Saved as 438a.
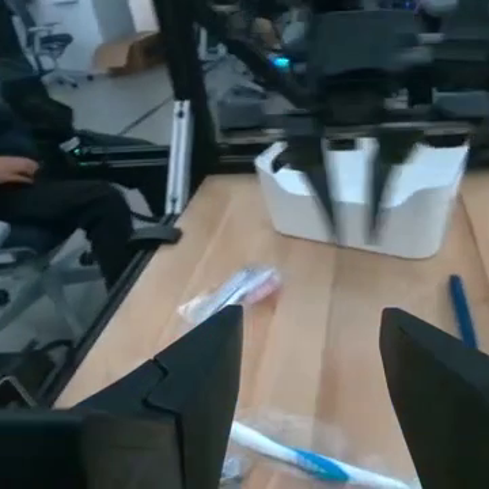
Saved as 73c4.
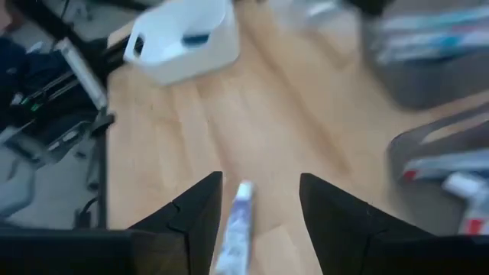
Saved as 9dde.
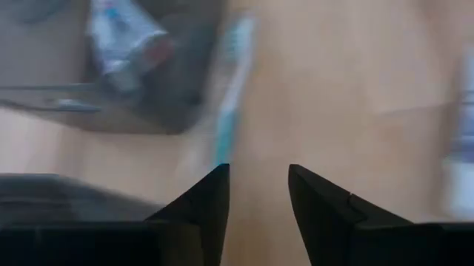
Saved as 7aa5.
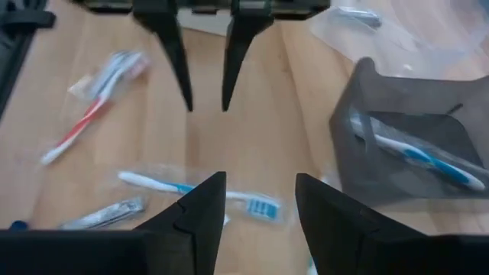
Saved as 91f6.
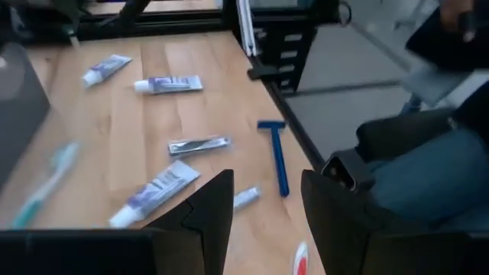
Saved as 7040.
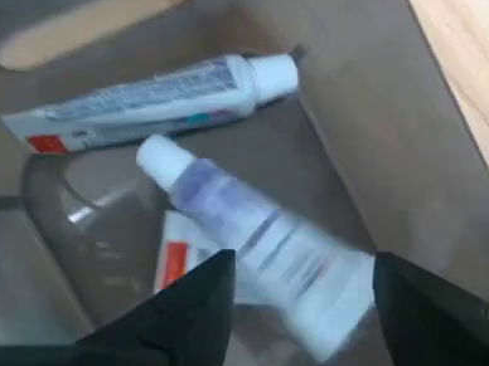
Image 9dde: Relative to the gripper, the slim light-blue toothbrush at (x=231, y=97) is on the left.
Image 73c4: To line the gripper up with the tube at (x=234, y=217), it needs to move 19 millimeters left.
